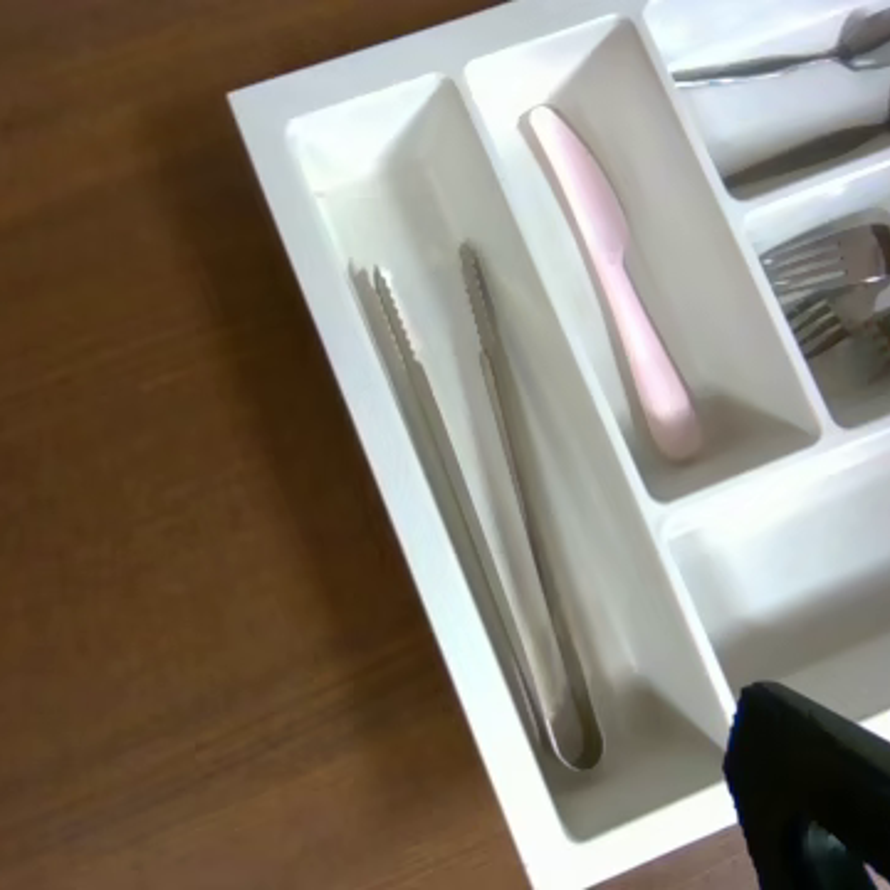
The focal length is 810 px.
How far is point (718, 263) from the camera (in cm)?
33.7
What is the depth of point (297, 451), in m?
0.357
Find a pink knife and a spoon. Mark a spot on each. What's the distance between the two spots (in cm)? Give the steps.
Pink knife: pixel (587, 196), depth: about 37.1 cm
Spoon: pixel (883, 50), depth: about 38.4 cm
Offset in the image plane: about 16.7 cm
Depth offset = 38.4 - 37.1 = 1.3 cm
Straight-line distance = sqrt(offset in the image plane^2 + depth offset^2) = sqrt(16.7^2 + 1.3^2) = 16.8 cm
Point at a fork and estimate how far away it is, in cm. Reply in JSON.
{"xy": [861, 255], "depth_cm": 36.4}
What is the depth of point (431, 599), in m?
0.300
